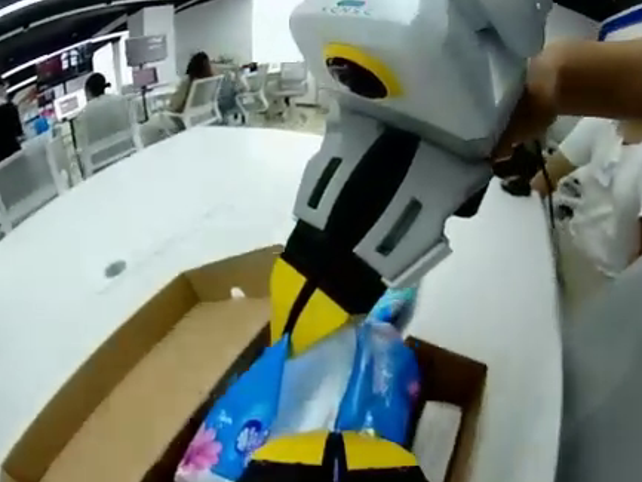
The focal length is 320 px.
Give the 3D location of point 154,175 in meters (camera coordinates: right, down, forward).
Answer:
(-0.418, -0.177, 0.707)

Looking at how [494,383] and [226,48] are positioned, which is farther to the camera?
[226,48]

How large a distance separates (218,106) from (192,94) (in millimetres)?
623

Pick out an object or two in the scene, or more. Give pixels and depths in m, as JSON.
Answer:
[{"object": "open cardboard box", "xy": [129, 416], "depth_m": 0.178}, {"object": "round white bench", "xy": [156, 215], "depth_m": 0.532}]

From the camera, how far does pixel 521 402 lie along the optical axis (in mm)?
232

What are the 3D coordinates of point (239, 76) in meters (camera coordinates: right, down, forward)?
(-0.934, -1.907, 3.169)

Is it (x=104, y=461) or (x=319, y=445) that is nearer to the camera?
(x=319, y=445)

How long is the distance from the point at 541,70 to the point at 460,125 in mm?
80

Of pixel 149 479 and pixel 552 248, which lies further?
pixel 552 248

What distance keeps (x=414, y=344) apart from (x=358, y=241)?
0.101 meters

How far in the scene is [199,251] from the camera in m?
0.435

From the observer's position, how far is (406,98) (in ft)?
0.304

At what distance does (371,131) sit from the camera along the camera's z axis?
0.137 metres

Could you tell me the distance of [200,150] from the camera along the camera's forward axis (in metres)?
0.840

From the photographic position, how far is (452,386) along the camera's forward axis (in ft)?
0.636

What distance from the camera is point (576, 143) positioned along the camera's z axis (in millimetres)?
725

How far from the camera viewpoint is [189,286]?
0.322 meters

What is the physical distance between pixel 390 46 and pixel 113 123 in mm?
2473
